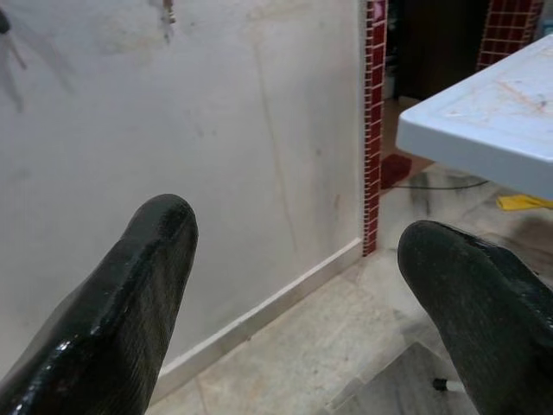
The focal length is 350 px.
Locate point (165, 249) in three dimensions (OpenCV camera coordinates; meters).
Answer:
(-0.024, 0.010, 0.077)

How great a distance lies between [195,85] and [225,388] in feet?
2.52

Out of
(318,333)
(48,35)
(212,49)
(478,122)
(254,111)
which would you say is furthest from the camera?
(318,333)

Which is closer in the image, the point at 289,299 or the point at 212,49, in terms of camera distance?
the point at 212,49

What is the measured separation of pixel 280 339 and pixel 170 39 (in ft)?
2.72

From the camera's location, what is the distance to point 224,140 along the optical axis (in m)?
0.78

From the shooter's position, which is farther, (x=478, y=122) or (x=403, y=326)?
(x=403, y=326)

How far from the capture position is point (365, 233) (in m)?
1.21

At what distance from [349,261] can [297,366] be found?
40.2 centimetres

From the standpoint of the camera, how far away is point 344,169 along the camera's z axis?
1038 millimetres

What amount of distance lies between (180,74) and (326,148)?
441mm

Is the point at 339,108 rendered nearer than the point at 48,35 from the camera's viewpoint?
No

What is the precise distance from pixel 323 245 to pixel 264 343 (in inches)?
13.54

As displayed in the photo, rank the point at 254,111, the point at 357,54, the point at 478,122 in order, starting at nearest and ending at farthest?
the point at 478,122 → the point at 254,111 → the point at 357,54

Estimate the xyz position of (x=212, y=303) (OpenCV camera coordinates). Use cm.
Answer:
(-16.8, 25.8, 93.0)

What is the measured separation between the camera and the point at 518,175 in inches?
14.29

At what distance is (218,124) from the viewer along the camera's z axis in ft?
2.47

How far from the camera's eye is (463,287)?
0.08 meters

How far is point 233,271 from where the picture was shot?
3.052ft

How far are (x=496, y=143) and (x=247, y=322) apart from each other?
0.83m

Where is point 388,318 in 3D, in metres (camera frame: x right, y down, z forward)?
(0.333, 0.339, 1.048)

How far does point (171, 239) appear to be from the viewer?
3.22 inches

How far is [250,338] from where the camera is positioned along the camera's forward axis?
105.8cm
